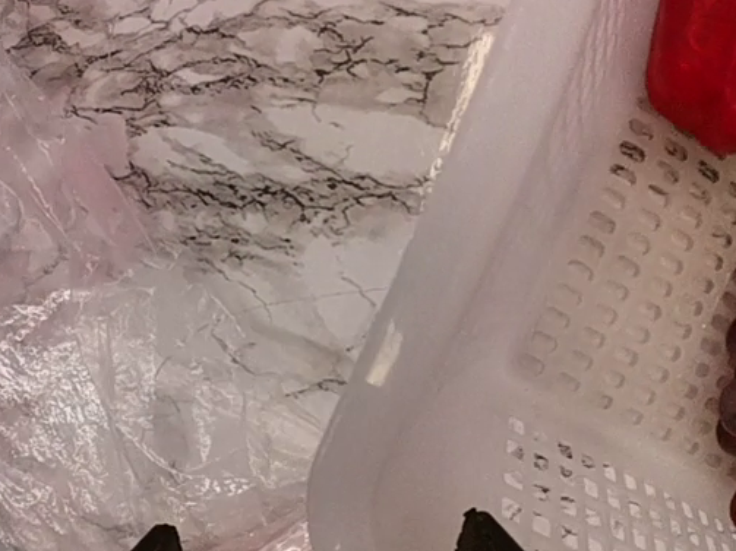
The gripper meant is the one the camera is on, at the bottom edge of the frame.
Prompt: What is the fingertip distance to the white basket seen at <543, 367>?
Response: 4.5 inches

